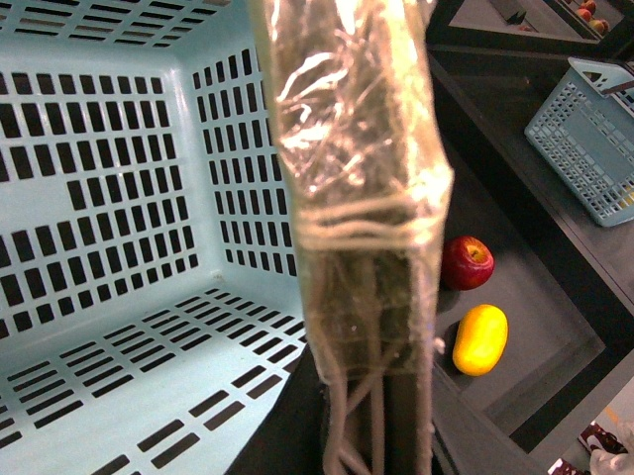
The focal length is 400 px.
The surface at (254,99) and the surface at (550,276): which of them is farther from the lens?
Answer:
The surface at (550,276)
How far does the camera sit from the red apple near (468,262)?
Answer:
57.1 cm
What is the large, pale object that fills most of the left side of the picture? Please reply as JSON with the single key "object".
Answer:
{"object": "plastic basket"}
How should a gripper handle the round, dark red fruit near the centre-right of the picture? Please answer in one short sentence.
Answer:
It should be grasped gently around its sides with even pressure so that it neither bruises nor rolls away.
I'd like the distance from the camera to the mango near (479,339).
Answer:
52.5 cm
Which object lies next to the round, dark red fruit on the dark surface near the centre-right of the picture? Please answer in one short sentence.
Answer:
A smooth, oval yellow fruit lies next to the red fruit.
